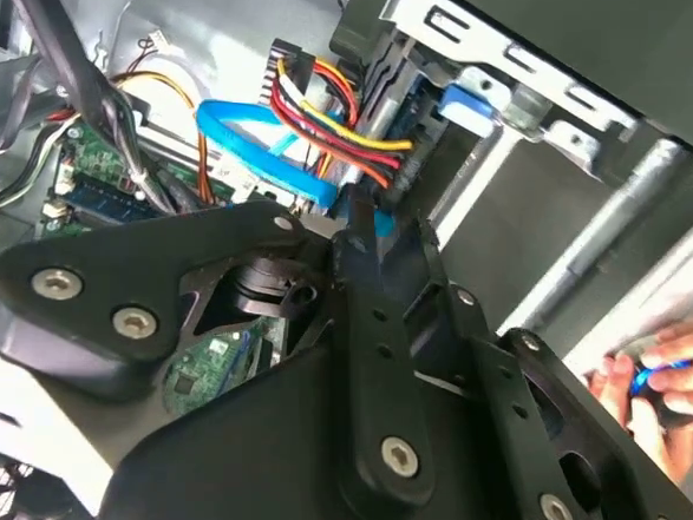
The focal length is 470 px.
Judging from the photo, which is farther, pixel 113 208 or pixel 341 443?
pixel 113 208

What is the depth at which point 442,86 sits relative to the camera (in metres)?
0.143

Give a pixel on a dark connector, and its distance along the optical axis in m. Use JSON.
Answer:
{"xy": [399, 162], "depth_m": 0.151}

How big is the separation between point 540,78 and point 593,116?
2.1 centimetres

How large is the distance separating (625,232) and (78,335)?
155 mm

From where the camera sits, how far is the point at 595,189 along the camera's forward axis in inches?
6.57

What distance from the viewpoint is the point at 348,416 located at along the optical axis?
6.6 cm

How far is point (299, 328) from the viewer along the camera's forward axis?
11.3 centimetres

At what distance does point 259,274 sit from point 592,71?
0.104 metres

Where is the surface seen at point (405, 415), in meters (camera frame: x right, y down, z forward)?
(0.009, 0.023, 0.070)

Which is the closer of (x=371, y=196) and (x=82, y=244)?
(x=82, y=244)

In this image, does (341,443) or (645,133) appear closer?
(341,443)

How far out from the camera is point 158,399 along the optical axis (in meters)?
0.069

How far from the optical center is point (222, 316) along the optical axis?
0.335 ft

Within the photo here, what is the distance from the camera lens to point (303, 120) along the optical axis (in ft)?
0.504

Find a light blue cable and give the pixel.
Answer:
(255, 150)

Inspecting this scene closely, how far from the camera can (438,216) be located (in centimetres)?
16.8

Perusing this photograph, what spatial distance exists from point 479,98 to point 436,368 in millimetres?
86

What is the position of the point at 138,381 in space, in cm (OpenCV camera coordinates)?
(-2.9, 1.7, 6.5)
